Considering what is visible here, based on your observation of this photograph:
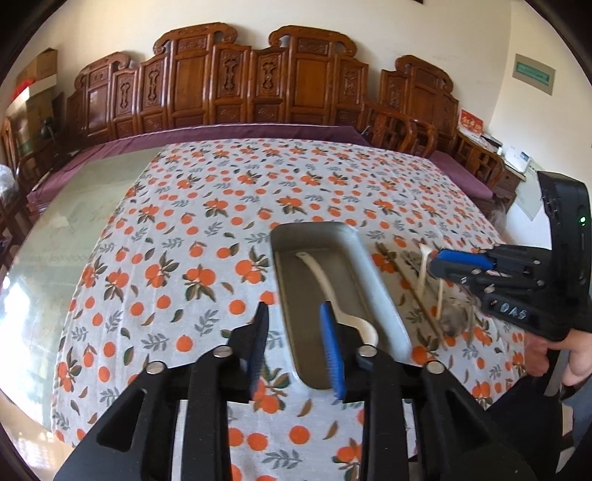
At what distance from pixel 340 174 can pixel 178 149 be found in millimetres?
482

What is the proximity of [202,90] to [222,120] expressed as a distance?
0.775 ft

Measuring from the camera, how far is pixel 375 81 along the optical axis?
3.605ft

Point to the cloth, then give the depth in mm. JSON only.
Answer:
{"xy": [207, 222], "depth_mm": 365}

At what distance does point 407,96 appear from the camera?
1.11 m

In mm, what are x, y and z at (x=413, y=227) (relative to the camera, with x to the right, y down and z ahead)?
(242, -49, 422)

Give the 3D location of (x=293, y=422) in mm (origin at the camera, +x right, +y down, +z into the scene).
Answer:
(-2, 172, 183)

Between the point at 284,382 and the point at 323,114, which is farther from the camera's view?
the point at 323,114

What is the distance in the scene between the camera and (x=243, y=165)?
51.7 cm

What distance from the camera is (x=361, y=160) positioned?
61.8cm

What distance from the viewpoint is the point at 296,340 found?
246 millimetres

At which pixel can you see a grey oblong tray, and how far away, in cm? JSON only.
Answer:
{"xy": [348, 237], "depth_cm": 32.1}

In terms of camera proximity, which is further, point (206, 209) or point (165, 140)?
point (165, 140)

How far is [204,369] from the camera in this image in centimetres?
6.9

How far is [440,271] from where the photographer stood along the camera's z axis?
0.579 ft

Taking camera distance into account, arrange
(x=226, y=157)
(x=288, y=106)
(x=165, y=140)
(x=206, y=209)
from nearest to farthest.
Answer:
(x=206, y=209) → (x=226, y=157) → (x=165, y=140) → (x=288, y=106)

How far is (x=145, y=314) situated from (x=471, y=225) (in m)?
0.72

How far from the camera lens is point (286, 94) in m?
1.07

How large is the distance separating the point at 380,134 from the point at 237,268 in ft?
3.44

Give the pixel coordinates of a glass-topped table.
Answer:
(74, 207)

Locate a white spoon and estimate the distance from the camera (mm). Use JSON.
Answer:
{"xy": [326, 285], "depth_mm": 277}
